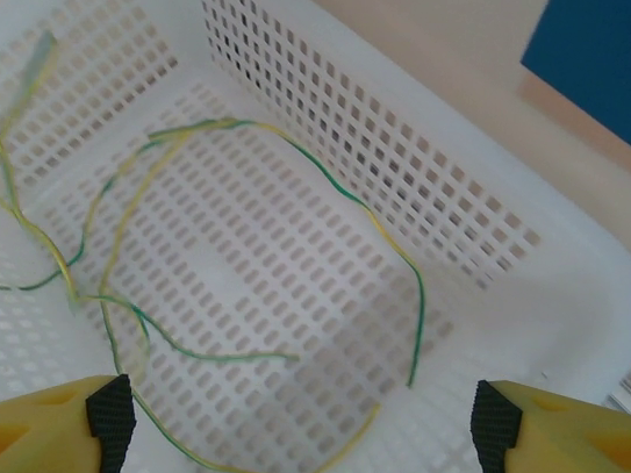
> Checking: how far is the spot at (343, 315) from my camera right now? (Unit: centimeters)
28 cm
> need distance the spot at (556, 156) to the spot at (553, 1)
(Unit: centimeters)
7 cm
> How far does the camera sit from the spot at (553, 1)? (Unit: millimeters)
153 mm
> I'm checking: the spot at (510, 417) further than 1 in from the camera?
yep
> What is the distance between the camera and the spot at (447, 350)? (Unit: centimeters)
26 cm
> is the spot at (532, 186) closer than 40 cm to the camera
yep
